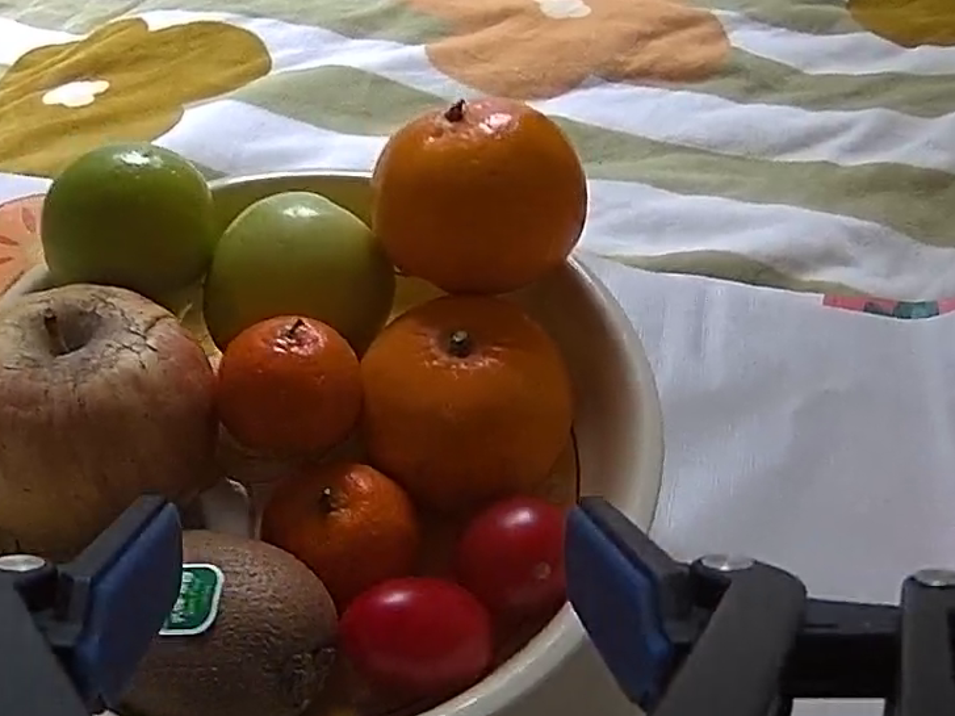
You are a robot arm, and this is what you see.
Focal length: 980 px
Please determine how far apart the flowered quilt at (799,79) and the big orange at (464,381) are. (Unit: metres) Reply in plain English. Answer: I get 0.604 metres.
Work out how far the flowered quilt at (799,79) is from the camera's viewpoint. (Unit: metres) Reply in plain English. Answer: Its depth is about 0.710 metres.
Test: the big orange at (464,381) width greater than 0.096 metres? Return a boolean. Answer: False
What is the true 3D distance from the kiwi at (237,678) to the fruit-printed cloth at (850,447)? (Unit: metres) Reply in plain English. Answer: Close to 0.189 metres.
